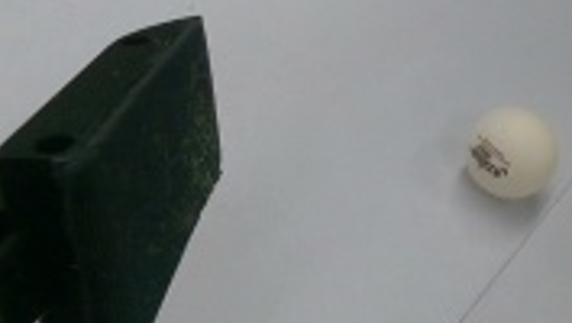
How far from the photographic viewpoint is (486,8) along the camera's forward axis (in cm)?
38.8

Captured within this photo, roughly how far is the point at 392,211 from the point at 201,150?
0.655 ft

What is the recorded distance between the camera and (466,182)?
308 mm

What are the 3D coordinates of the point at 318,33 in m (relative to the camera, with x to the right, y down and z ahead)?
(0.017, -0.065, 0.359)

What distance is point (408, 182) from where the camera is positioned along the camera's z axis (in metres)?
0.305

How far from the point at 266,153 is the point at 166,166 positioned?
0.699 feet

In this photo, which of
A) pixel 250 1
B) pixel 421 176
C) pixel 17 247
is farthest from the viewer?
pixel 250 1

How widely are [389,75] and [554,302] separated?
0.136 metres

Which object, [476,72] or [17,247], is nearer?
[17,247]

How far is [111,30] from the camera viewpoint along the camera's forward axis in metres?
0.345

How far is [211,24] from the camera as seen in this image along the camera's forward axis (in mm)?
355

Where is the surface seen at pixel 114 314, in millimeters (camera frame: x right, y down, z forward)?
(-18, 17, 84)

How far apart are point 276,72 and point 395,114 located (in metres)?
0.060

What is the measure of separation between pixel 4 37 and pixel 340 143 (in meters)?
0.156

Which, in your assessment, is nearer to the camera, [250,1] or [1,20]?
[1,20]

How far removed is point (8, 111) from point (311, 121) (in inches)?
4.84

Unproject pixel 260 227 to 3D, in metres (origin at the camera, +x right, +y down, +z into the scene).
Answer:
(-0.009, 0.026, 0.285)

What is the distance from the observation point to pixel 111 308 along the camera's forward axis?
0.083 metres

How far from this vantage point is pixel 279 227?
0.285 meters

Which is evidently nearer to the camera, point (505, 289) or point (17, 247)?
point (17, 247)

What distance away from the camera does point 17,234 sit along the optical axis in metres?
0.081

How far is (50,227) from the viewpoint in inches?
3.11

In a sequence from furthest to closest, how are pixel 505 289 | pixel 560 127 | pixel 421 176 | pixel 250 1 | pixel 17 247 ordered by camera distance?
pixel 250 1
pixel 560 127
pixel 421 176
pixel 505 289
pixel 17 247
